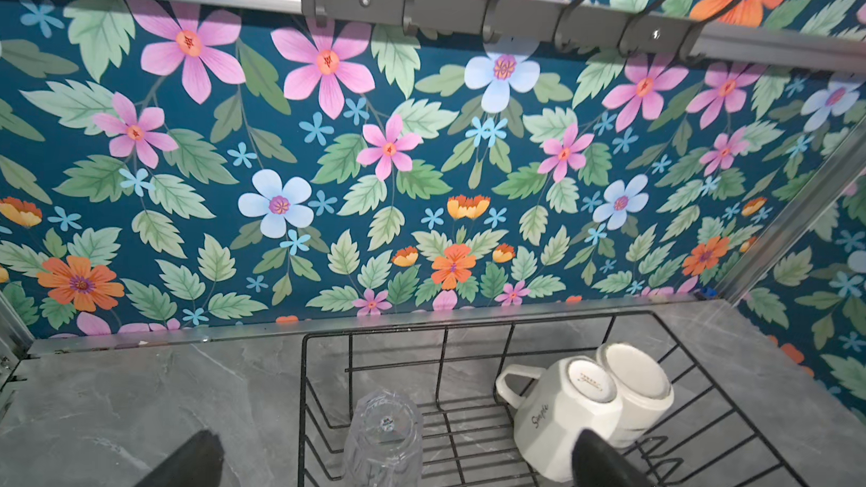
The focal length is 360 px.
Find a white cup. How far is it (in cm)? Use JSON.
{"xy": [639, 377], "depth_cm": 39.8}
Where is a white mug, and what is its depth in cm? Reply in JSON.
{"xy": [572, 401], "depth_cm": 33.3}
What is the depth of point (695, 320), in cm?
63.9
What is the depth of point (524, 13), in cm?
32.2
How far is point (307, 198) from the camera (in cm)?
43.3
